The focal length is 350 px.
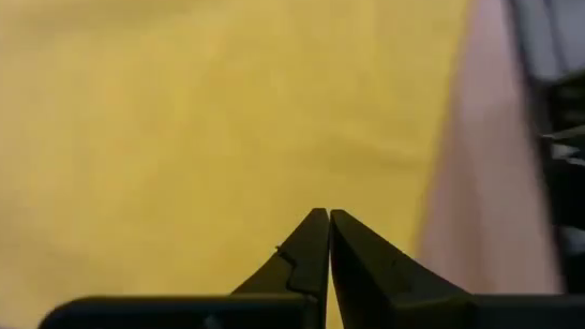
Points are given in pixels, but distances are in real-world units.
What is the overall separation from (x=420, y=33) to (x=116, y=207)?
22.0 centimetres

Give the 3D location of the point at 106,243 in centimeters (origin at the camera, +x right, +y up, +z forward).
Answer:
(-7.6, -3.3, 14.3)

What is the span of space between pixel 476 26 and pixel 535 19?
0.080 metres

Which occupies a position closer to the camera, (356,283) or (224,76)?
(356,283)

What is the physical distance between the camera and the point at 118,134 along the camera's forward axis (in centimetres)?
15.3

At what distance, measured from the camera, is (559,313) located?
3.4 cm

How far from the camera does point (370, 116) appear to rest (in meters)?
0.209

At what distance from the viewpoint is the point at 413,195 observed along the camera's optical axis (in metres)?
0.208

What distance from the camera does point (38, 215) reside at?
0.136 metres

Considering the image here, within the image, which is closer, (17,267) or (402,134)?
(17,267)

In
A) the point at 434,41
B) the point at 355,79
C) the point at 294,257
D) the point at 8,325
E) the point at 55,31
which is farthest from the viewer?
the point at 434,41

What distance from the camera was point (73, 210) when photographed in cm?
14.1

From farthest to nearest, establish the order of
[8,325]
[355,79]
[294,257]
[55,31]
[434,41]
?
[434,41]
[355,79]
[55,31]
[8,325]
[294,257]

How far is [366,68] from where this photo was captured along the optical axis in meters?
0.216

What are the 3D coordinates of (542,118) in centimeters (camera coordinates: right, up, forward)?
(19.1, 3.5, 25.9)

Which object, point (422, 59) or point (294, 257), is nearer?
point (294, 257)

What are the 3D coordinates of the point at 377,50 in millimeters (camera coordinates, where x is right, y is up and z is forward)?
(55, 73, 222)

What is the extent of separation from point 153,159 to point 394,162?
5.29 inches

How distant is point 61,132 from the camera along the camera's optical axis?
0.145 m

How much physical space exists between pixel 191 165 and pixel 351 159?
0.088 metres

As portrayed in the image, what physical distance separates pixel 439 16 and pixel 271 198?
19.2 centimetres

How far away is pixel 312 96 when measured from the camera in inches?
7.71

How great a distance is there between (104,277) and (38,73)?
9.0cm
